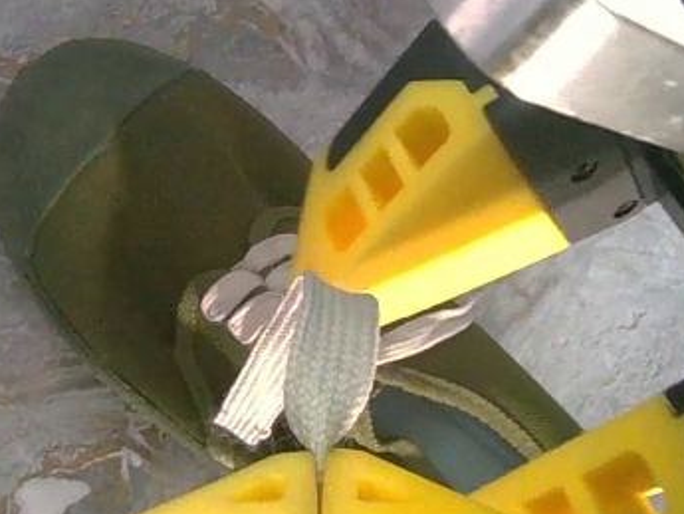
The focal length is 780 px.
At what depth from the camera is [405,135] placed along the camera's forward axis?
5.59 inches

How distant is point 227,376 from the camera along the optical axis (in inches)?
9.22

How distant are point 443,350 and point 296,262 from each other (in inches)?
3.54

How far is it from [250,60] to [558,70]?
26.4 cm

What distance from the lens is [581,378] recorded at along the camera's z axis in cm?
31.7

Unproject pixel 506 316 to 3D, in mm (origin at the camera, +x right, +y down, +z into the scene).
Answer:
(65, 23, 314)

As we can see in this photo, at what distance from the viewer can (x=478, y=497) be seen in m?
0.12

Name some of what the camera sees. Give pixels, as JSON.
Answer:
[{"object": "flat whitish lace", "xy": [302, 362]}]

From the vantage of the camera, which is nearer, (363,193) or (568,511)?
(568,511)

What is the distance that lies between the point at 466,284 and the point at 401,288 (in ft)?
0.06

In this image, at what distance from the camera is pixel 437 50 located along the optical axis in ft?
0.45

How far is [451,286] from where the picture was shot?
158 millimetres

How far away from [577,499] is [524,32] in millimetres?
72

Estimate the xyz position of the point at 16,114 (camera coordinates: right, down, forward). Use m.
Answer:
(-0.101, -0.045, 0.235)

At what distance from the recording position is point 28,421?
24.5 centimetres

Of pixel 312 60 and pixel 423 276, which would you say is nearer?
pixel 423 276

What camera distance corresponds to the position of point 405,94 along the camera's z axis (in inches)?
5.55
